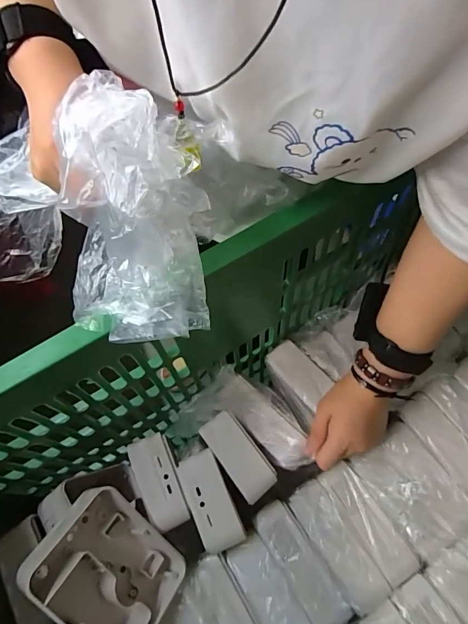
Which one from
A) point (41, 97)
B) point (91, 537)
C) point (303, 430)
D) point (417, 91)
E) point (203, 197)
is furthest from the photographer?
point (303, 430)

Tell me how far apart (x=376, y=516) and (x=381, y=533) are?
0.016 metres

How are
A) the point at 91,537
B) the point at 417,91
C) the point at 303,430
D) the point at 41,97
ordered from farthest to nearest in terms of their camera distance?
1. the point at 303,430
2. the point at 91,537
3. the point at 41,97
4. the point at 417,91

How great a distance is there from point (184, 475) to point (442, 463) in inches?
11.43

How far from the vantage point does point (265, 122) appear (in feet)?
0.717

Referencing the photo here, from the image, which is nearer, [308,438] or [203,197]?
[203,197]

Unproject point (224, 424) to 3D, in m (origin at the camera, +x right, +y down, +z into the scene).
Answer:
(-0.011, 0.125, 0.423)

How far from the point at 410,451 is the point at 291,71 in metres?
0.411

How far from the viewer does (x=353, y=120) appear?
198 millimetres

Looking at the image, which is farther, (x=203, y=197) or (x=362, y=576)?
(x=362, y=576)

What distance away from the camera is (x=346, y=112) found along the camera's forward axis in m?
0.196

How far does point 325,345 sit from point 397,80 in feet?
1.152

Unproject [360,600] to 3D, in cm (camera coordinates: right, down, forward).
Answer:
(12.6, 28.8, 38.3)

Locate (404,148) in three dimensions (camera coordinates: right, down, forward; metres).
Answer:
(0.100, -0.096, 0.222)

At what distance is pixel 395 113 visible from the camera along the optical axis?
193 mm

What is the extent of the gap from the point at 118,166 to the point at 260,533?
0.388 meters

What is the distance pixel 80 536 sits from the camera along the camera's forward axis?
0.366 m

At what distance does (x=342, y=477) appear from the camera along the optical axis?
429mm

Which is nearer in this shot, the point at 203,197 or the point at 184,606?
the point at 203,197

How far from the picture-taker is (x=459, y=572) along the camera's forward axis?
38.6 cm

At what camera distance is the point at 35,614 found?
0.350m

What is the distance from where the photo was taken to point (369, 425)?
0.400m
